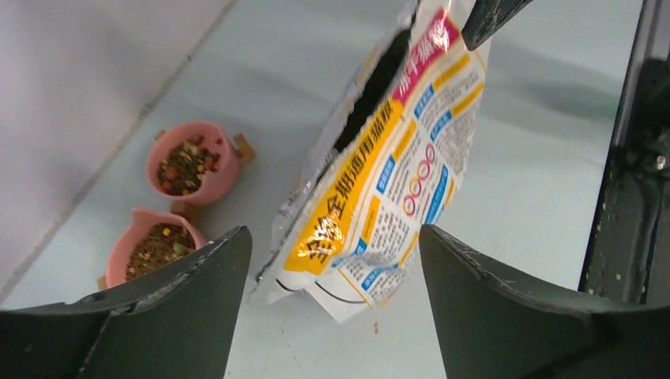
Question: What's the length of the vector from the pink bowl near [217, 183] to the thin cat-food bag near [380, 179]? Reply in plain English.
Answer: Around 28.6 centimetres.

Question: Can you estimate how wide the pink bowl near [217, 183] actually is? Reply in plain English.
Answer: About 13.0 centimetres across.

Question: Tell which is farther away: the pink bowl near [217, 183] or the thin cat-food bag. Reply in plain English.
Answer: The pink bowl is the more distant one.

